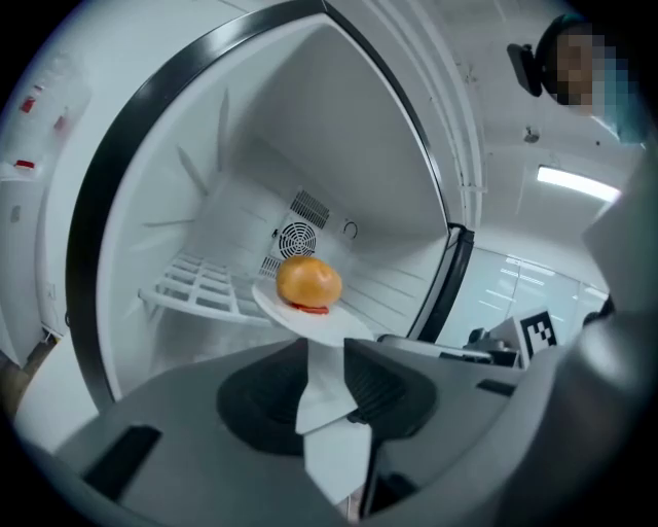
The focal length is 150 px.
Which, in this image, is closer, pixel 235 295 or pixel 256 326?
pixel 235 295

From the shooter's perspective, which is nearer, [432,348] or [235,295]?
[432,348]

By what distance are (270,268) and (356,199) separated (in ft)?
0.720

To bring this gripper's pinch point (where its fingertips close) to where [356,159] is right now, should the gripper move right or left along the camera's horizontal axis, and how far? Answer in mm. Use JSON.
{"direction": "right", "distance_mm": 32}

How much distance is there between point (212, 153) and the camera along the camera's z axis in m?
0.096

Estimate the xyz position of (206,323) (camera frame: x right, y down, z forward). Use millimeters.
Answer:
(-220, 110, 228)

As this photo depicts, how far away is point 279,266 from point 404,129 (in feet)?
0.934

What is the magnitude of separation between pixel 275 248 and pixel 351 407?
34.7cm

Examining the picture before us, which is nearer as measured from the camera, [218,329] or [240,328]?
[218,329]

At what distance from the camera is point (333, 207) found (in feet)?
1.092

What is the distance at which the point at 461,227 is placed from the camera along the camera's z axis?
0.255 m

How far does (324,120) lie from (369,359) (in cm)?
23.4

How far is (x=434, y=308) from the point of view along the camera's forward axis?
10.16 inches

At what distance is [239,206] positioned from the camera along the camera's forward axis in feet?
0.732

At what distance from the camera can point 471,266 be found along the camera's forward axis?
871 mm

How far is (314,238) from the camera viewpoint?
32.5cm

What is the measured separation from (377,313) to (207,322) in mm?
337

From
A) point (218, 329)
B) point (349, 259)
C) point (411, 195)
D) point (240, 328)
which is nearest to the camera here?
point (411, 195)

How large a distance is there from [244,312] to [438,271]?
13.09 inches

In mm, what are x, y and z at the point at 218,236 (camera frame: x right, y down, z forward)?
(-174, -43, 215)

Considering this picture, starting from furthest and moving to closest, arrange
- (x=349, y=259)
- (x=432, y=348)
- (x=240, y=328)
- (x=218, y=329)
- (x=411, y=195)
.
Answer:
1. (x=349, y=259)
2. (x=240, y=328)
3. (x=218, y=329)
4. (x=411, y=195)
5. (x=432, y=348)

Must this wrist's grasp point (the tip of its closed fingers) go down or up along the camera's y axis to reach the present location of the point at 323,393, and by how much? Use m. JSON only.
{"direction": "down", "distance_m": 0.206}

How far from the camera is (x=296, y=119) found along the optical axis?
0.155m

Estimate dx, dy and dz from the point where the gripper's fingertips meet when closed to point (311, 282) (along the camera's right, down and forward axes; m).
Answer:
(-0.024, -0.035, 0.032)

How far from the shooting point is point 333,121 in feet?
0.474

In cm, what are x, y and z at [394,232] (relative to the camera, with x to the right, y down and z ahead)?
(15.7, -7.4, 34.7)

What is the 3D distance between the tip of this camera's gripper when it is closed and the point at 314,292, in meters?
0.047
